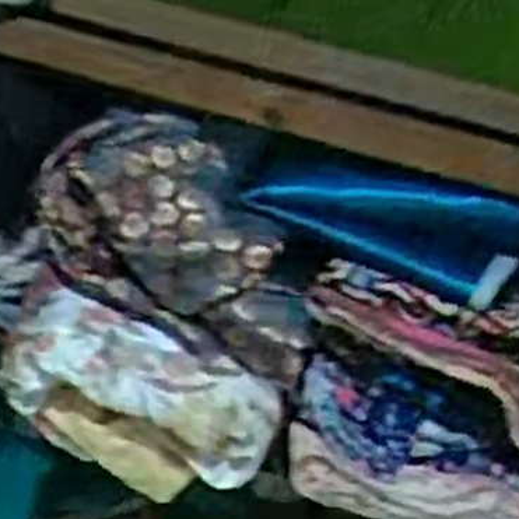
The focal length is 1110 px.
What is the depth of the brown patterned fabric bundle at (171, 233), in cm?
80.2
